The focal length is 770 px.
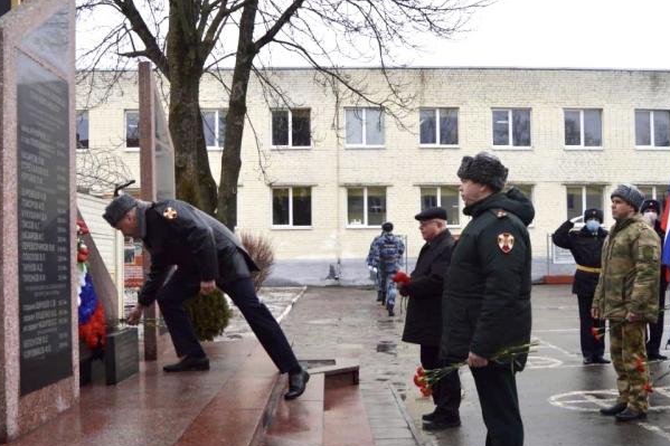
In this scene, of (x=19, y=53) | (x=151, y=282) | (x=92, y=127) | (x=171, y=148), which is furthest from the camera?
(x=92, y=127)

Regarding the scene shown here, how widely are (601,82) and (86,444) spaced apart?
28.9 metres

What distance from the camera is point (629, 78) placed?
29596 millimetres

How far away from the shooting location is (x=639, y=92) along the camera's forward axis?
2967 centimetres

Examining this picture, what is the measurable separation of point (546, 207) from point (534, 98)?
4155 mm

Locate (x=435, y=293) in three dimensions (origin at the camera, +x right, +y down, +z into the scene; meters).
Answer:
(0.85, 0.60, 6.46)

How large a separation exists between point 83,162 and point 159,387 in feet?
18.3

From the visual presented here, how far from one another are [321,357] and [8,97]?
596 centimetres

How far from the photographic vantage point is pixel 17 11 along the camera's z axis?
4168 mm

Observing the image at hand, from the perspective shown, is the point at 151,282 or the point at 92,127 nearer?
the point at 151,282

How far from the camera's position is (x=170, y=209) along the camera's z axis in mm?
5602

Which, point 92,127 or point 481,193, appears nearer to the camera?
point 481,193

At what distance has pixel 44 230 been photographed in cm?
441

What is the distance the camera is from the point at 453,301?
14.6ft

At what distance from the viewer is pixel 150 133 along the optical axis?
715cm

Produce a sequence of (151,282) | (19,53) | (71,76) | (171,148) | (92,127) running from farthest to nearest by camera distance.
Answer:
(92,127) > (171,148) > (151,282) > (71,76) > (19,53)

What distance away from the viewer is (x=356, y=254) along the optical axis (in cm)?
2837

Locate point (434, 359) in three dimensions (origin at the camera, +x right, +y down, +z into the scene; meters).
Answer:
(0.87, 1.19, 6.66)

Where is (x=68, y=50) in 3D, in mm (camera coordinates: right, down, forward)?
(-1730, -1119, 4976)

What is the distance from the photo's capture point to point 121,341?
19.1 ft

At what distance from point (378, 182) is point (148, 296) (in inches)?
882

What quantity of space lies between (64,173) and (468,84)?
84.2 ft

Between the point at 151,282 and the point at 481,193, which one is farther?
the point at 151,282
